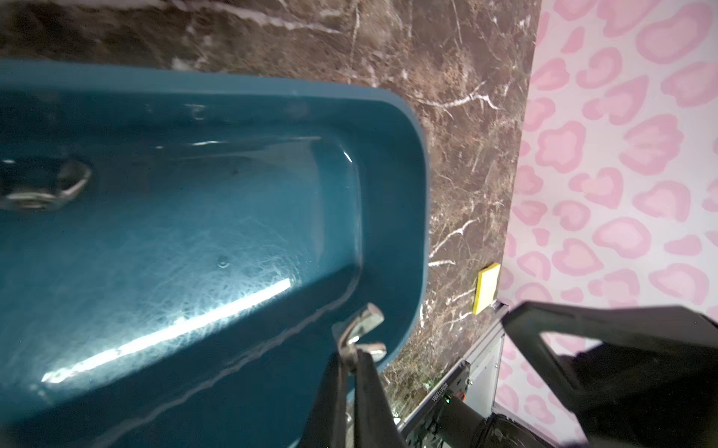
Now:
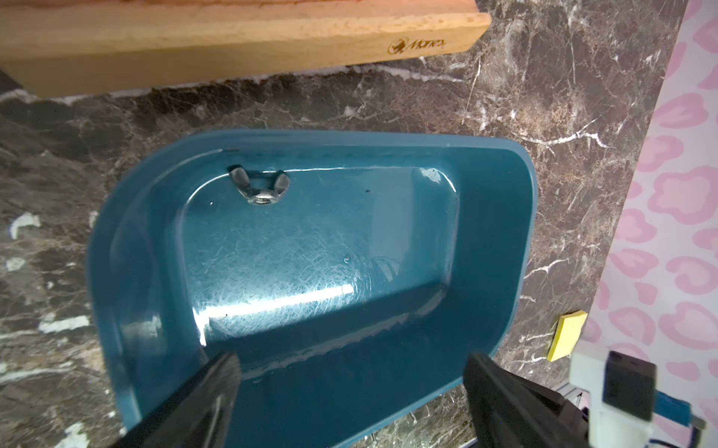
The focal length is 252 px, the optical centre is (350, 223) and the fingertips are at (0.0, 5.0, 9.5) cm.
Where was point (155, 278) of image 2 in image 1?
out of view
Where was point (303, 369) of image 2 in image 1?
[179, 415]
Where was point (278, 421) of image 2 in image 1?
out of view
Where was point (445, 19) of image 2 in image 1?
out of view
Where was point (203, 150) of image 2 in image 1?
out of view
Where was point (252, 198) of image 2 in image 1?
[6, 201]
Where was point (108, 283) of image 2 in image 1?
out of view
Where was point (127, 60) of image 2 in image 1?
out of view
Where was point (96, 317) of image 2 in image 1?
out of view
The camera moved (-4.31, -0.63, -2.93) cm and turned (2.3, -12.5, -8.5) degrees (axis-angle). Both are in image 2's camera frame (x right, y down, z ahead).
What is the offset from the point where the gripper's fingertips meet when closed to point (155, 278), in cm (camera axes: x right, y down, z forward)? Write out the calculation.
Match in image 1: out of view, so can't triangulate
Depth by eye ≈ 11.8 cm
Right of the camera ≈ -9.2 cm
Down from the camera ≈ 2.4 cm
From the fingertips = (right, down, depth) − fingertips = (-9.2, 2.4, 11.8) − (0.0, 5.0, 9.5) = (-9.2, -2.6, 2.3) cm
Between the fingers? no
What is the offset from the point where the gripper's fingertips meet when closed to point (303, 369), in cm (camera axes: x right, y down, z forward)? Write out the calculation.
Match in image 1: (179, 415)
Lens distortion: small
Without the rotation = (179, 415) rotated by (-2.3, 12.5, 8.5) degrees = (223, 385)
Disparity in x = 223 − 303 = -80 px
Pixels from centre = 223 − 350 = -127 px
Depth = (focal length × move right − pixels from centre × move ahead) ÷ disparity = (252 × (-4.31) − (-127) × (-2.93)) ÷ (-80) = (-1086.12 − 372.11) ÷ (-80) = -1458.23 ÷ (-80) = 18.2 cm
Right of the camera ≈ -3.4 cm
Down from the camera ≈ 9.9 cm
From the fingertips = (right, down, depth) − fingertips = (-3.4, 9.9, 18.2) − (0.0, 5.0, 9.5) = (-3.4, 4.9, 8.7) cm
Between the fingers? no
